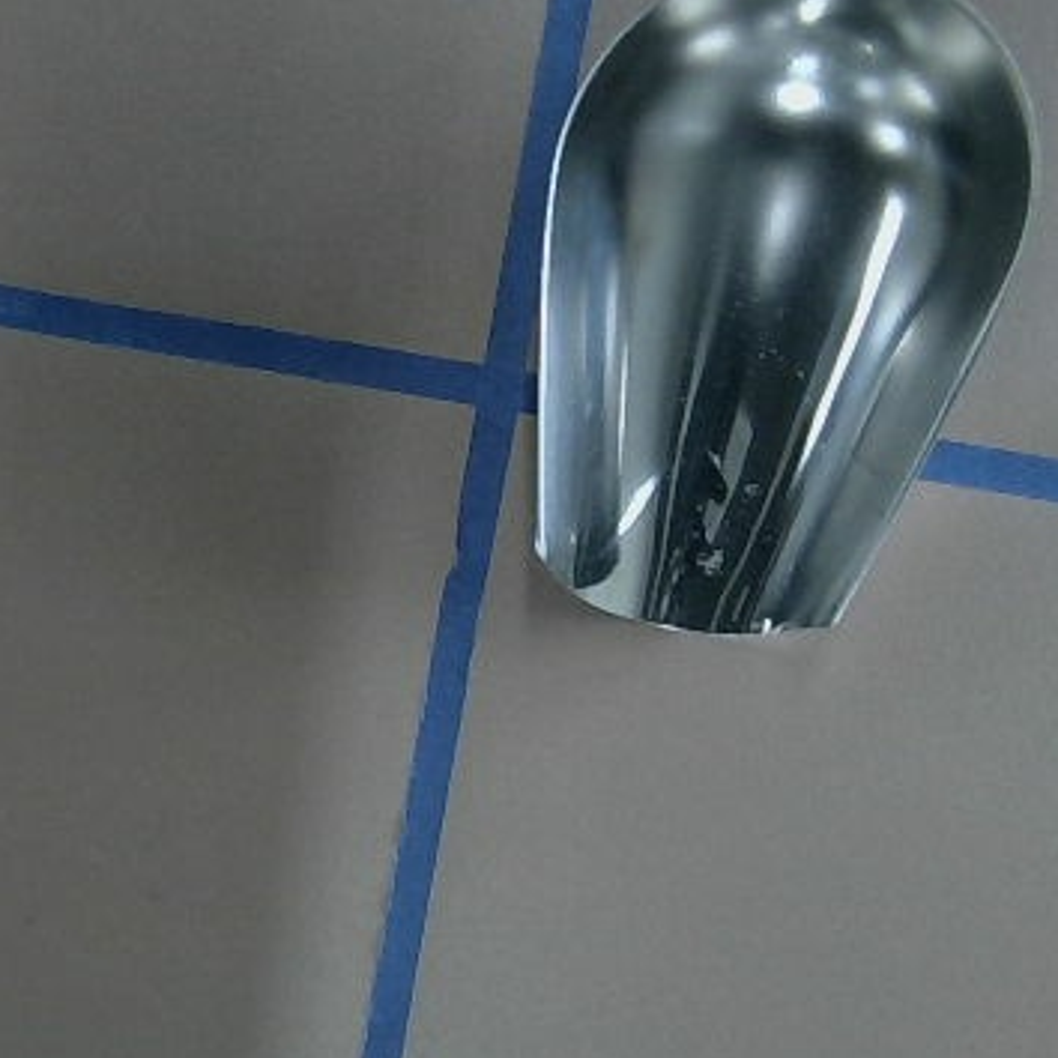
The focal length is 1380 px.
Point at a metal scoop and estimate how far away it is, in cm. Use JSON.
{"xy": [772, 342], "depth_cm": 30.1}
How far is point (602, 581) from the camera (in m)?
0.324
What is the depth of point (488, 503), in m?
0.336
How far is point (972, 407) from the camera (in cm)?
32.7
